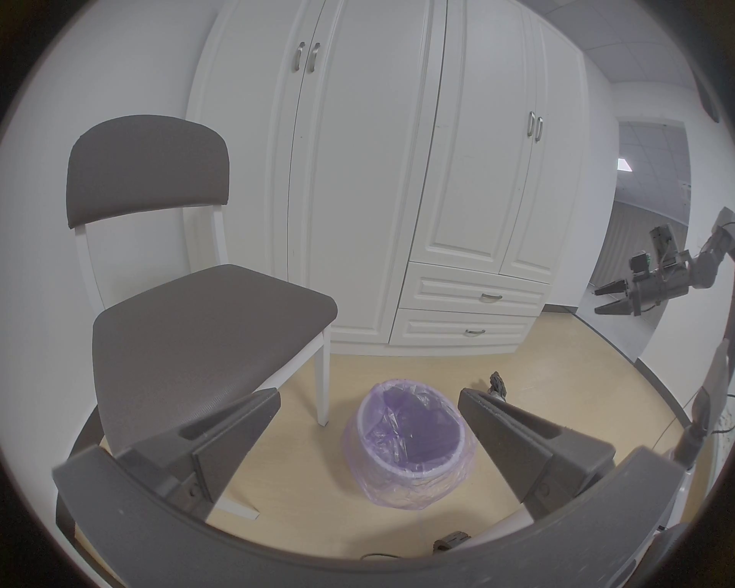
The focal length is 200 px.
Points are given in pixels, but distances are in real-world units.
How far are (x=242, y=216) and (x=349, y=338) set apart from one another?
0.589m

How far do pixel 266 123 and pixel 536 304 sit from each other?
131.9 cm

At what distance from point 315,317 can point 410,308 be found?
50.2cm

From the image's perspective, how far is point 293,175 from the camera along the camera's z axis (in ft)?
1.644

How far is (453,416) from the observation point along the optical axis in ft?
1.257

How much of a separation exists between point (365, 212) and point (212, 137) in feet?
1.515

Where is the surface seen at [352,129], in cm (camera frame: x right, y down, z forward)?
(-3.9, -46.2, 45.6)

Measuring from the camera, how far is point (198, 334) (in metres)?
0.219

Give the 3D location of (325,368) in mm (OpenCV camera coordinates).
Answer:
(-91, 166, 425)

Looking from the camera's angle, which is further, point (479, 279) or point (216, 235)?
point (479, 279)

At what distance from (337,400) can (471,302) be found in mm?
636

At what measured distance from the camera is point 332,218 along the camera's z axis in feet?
1.879

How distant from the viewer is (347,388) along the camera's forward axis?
68.4 cm

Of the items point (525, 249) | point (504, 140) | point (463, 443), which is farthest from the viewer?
point (525, 249)

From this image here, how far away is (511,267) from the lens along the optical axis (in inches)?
27.56

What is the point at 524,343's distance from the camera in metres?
1.061

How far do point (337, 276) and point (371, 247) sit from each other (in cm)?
15.0

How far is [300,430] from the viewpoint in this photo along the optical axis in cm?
50.6

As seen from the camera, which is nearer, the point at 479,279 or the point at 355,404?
the point at 355,404

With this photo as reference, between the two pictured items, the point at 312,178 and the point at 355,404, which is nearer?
the point at 312,178

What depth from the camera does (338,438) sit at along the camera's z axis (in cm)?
50.8

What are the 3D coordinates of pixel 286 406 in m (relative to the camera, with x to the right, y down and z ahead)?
(-0.262, 0.367, 0.572)

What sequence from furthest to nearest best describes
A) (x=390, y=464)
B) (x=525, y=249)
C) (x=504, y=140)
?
(x=525, y=249) → (x=504, y=140) → (x=390, y=464)
